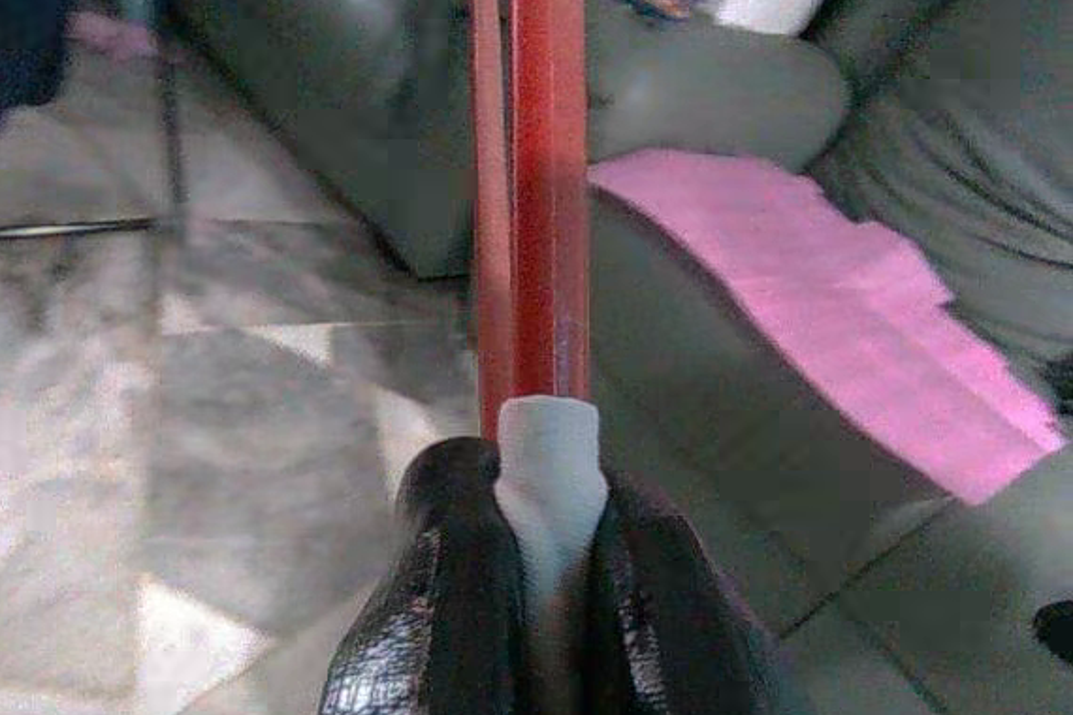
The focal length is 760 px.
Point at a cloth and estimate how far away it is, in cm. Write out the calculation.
Location: (840, 294)
Edge pixels: (687, 153), (1027, 467)
Apparent size = √((1027 − 687)² + (467 − 153)²) = 463 px
Real size ≈ 53.2 cm
Depth = focal length × real size ÷ apparent size = 760 × 53.2 ÷ 463 = 87.3 cm
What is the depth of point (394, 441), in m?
1.087
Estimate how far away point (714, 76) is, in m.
0.978
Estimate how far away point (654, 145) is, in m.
0.952
